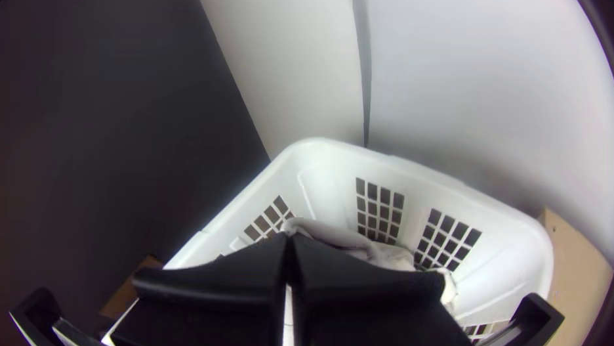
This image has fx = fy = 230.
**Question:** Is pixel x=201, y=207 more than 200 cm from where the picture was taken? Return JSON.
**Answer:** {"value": false}

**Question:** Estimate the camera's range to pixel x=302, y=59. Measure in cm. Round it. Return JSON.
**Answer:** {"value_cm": 52}

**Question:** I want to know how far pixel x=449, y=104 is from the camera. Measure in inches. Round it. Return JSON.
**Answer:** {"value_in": 13}

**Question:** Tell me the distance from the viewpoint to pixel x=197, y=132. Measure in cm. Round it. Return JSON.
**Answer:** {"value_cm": 75}

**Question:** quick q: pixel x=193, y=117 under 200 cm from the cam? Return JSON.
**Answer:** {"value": true}

